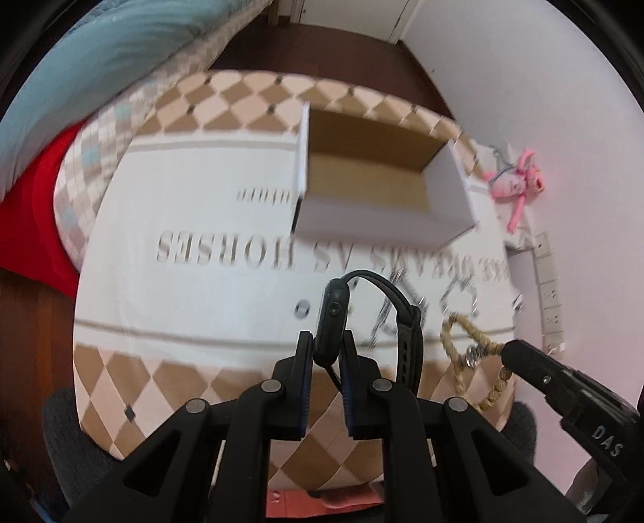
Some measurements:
Operator: How far away does the surface at 155,248 sit from the point where this was shot?
Robot: 20.8 centimetres
Operator: Any idea how far the surface at 278,356 is from the surface at 189,157?
Robot: 24.7 centimetres
Operator: what's the real distance the surface at 372,71 to the surface at 426,278
Robot: 155.5 centimetres
Operator: Depth to the surface at 426,278, please.
Robot: 26.6 centimetres
Operator: the depth at the surface at 504,169?
Robot: 65.9 centimetres
Operator: camera to the surface at 372,71 distance pls
Robot: 114.3 centimetres
Operator: Depth of the surface at 189,157 minus depth of the surface at 345,482?
Robot: 5.7 centimetres
